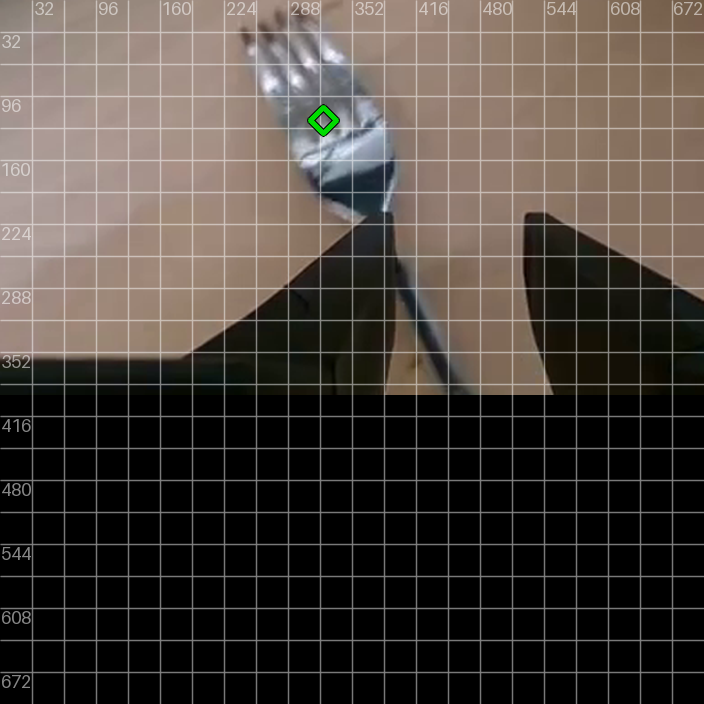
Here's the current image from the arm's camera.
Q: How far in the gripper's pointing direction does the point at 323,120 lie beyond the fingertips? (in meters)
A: ~0.030 metres
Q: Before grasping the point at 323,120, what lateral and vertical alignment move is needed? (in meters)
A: 0.029 metres to the left, 0.014 metres up
